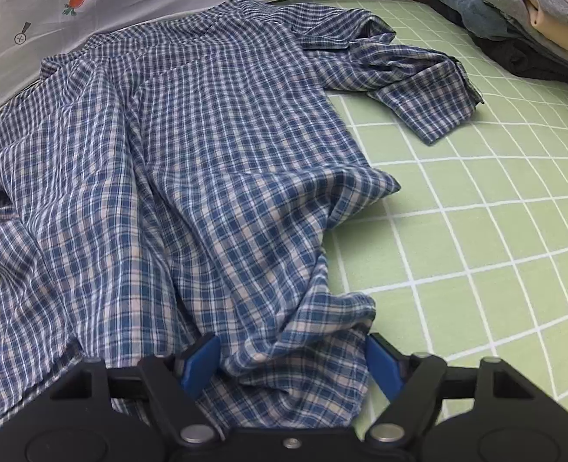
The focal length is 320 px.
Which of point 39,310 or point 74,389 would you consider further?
point 39,310

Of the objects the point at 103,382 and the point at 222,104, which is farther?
the point at 222,104

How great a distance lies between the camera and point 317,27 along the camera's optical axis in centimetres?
33.5

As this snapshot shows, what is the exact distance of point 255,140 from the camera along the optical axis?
0.24 m

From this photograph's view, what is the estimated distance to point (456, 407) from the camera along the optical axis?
121 millimetres

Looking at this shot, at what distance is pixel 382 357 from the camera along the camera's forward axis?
0.347ft

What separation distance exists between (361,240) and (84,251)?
0.16m

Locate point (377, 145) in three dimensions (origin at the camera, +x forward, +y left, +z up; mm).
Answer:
(234, -70, 66)

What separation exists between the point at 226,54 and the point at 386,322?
32.5cm

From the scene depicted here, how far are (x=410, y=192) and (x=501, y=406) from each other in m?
0.17

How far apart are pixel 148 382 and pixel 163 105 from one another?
0.29 meters

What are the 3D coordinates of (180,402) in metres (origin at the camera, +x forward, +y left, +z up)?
(0.064, 0.024, -0.038)

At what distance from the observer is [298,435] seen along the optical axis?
0.173 feet

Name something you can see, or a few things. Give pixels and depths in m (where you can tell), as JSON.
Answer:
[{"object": "mat", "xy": [483, 241], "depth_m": 0.180}, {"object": "shirt", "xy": [201, 154], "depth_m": 0.237}, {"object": "grey printed sheet", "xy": [6, 24]}]

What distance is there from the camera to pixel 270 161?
0.23 metres

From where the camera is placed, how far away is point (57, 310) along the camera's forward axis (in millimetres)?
171

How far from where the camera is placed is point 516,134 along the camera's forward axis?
0.789 ft

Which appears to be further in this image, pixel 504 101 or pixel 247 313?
pixel 504 101
